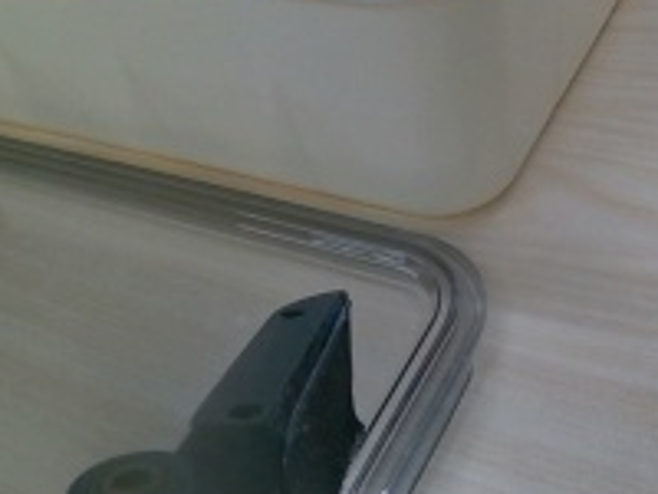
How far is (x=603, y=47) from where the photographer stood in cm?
26.1

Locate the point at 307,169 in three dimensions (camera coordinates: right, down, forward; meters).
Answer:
(-0.005, -0.024, 0.230)

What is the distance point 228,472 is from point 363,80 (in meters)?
0.13

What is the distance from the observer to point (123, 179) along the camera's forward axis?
0.893 ft

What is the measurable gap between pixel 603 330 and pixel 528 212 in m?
0.05

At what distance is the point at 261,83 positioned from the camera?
20.8cm

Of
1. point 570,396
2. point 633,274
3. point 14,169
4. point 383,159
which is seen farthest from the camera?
point 14,169

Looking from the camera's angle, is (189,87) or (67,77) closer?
(189,87)

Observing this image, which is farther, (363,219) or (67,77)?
(67,77)

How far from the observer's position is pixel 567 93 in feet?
0.81

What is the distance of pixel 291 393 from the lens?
78 mm

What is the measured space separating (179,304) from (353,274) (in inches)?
2.05

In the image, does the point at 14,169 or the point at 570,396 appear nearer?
the point at 570,396

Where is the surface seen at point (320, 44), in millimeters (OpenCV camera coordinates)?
(-1, -49, 183)

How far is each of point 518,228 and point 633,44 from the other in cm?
10.5

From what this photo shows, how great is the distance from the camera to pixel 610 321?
176 millimetres

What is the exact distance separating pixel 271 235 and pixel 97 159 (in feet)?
0.29

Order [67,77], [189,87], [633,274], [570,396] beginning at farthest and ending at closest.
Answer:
1. [67,77]
2. [189,87]
3. [633,274]
4. [570,396]

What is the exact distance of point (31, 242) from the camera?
26.1 centimetres

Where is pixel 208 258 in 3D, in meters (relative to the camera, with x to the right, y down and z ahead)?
(-0.035, 0.004, 0.233)

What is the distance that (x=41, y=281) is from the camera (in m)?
0.24

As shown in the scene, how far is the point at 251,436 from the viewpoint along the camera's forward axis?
0.235 feet

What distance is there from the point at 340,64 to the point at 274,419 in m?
0.13
